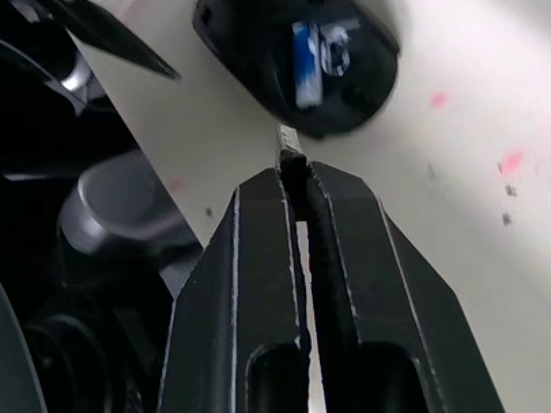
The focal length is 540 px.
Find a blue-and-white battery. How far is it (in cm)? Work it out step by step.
Pixel: (305, 34)
Edge pixels: (304, 23), (309, 106)
Span in pixels = √((309 − 304)² + (106 − 23)²) = 83 px
Physical span ≈ 3.4 cm
Distance = focal length × physical span / span in pixels = 540 × 3.4 / 83 = 22.1 cm
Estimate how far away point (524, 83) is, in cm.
19.3
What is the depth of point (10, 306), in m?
0.296
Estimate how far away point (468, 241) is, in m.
0.197
